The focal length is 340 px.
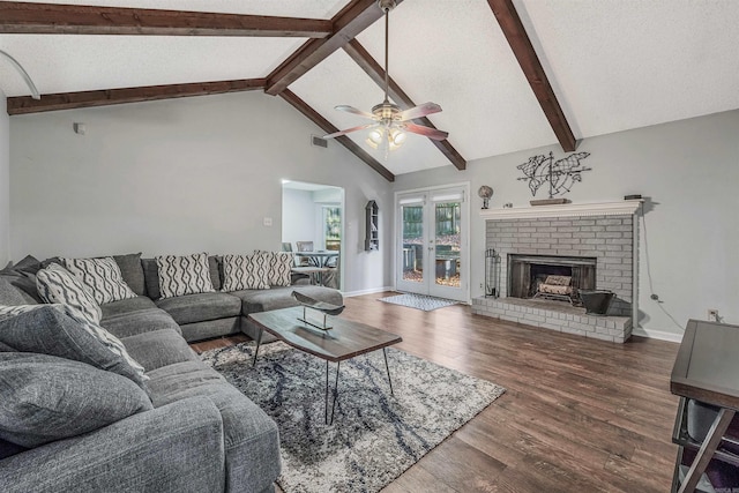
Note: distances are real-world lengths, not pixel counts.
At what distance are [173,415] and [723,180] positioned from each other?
516 centimetres

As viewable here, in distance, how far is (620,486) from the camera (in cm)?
163

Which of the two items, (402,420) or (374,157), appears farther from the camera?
(374,157)

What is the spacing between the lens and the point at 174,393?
150cm

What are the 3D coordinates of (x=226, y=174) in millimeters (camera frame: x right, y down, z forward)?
(-2078, -1043, 4914)

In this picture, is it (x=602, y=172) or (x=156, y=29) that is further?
(x=602, y=172)

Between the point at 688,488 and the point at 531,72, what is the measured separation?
3.58 metres

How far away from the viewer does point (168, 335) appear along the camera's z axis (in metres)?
2.36

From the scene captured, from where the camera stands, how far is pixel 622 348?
143 inches

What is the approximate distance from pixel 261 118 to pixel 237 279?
8.38 ft

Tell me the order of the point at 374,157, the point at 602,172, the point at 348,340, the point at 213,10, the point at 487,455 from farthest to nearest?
the point at 374,157 > the point at 602,172 > the point at 213,10 > the point at 348,340 > the point at 487,455

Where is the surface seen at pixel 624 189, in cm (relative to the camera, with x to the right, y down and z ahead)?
(316, -70, 418)

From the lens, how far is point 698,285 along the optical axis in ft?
12.2

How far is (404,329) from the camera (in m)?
4.23

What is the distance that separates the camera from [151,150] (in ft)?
14.1

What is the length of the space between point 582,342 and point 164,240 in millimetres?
5278

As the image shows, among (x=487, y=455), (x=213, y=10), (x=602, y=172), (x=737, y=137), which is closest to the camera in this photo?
(x=487, y=455)

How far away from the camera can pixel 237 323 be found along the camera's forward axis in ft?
12.7

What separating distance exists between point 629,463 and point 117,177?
5.40 meters

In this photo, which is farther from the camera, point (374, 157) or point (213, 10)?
point (374, 157)

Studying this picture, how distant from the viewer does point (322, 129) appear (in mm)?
5980

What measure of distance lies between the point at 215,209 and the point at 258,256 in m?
0.95

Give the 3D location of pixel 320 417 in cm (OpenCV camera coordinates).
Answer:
(-32, 110, 218)
